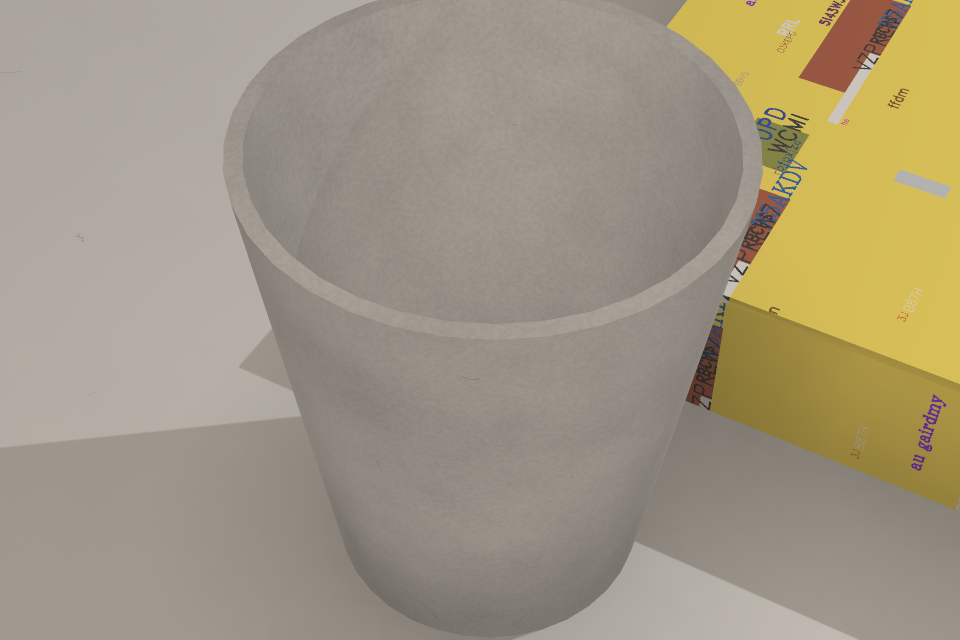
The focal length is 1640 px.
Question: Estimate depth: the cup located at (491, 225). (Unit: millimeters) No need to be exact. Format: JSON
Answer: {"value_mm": 314}

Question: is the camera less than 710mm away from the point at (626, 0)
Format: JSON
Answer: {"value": true}

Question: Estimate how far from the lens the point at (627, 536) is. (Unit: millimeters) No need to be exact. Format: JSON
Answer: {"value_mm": 301}

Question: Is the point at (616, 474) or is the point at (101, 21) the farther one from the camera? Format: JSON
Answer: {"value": "point at (101, 21)"}

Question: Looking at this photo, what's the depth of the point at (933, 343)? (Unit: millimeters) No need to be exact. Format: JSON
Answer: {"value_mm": 313}

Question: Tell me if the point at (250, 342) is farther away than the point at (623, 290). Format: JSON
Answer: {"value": true}

